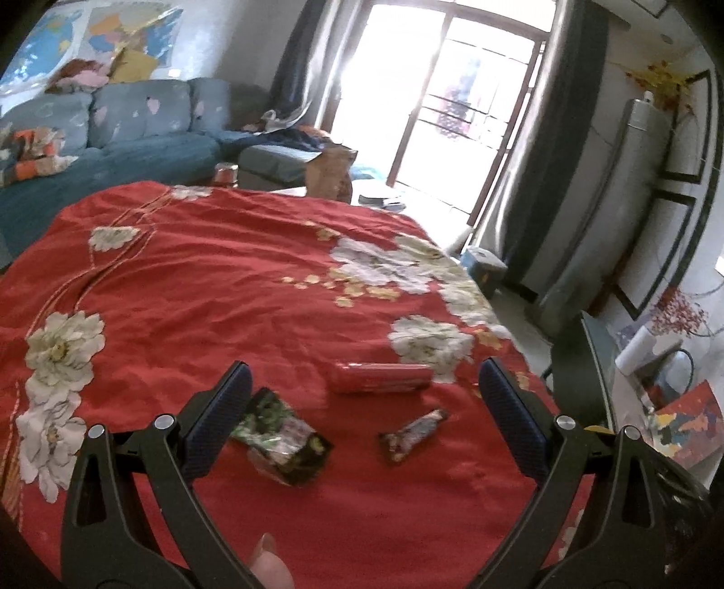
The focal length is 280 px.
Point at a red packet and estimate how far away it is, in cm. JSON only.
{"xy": [380, 378], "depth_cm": 23.1}
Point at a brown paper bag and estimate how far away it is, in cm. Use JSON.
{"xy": [331, 175], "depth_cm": 88.5}
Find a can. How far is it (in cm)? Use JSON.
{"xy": [225, 175], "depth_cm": 62.6}
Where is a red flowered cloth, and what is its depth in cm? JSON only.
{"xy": [226, 295], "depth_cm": 28.0}
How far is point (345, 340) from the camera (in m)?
0.284
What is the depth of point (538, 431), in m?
0.062
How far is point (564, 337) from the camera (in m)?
1.086
